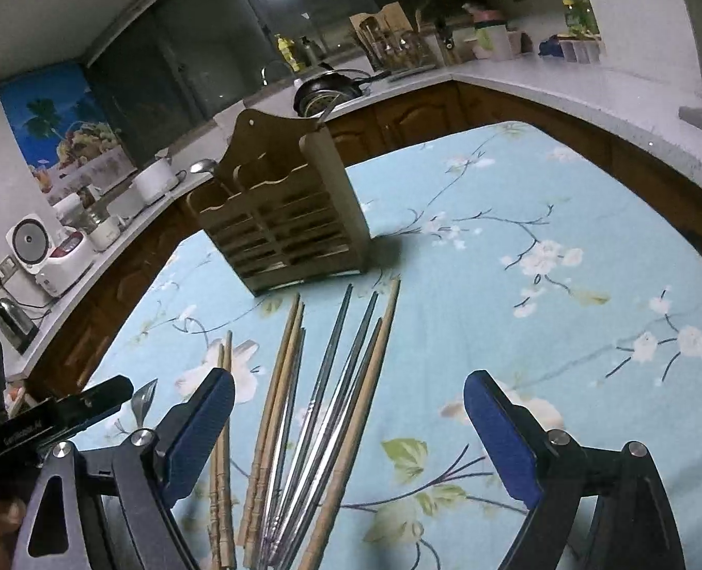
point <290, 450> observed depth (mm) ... 168
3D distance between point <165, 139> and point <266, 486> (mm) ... 2107
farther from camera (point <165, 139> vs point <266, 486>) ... point <165, 139>
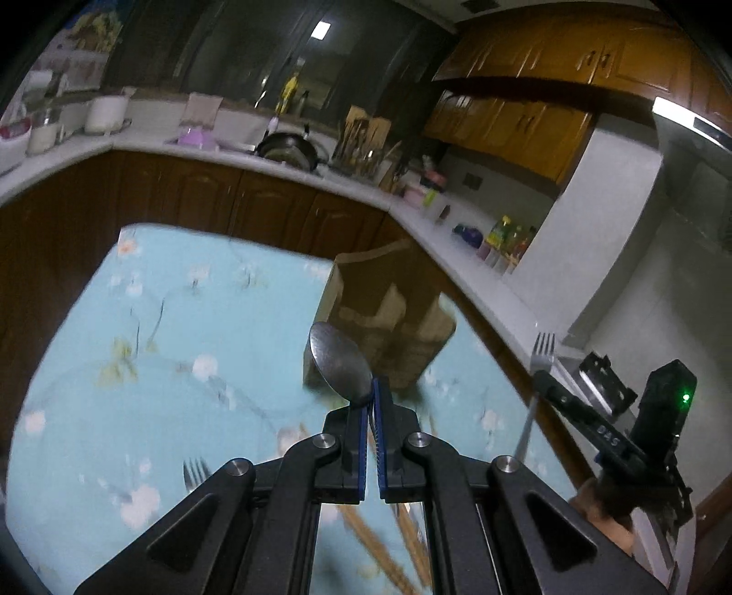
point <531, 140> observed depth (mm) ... 980
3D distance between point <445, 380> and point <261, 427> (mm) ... 324
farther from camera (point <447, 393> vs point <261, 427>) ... point <447, 393>
